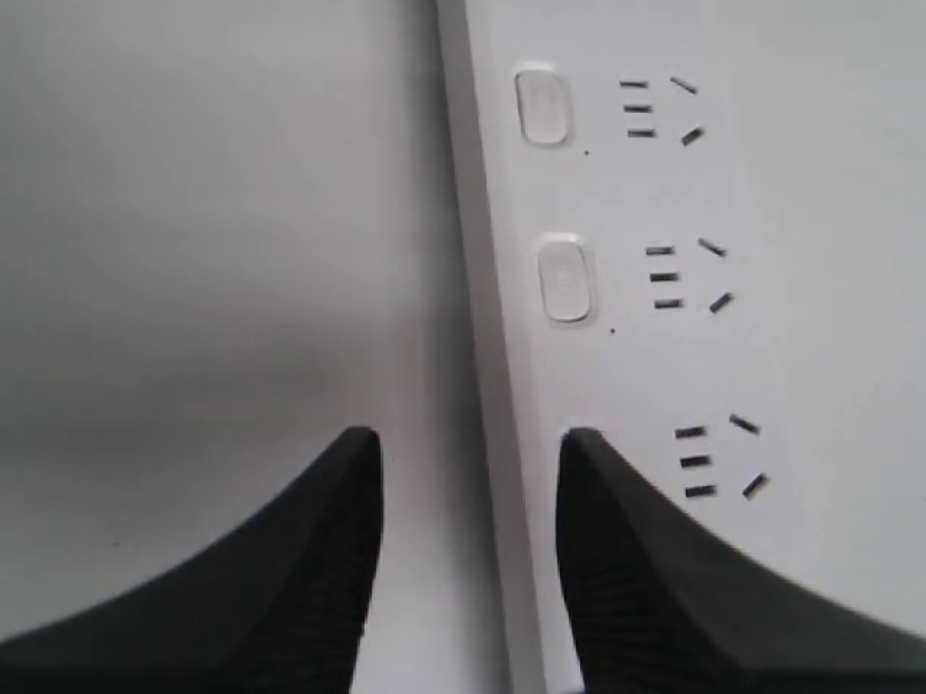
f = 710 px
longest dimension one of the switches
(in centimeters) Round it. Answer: 2
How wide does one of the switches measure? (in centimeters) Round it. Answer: 1
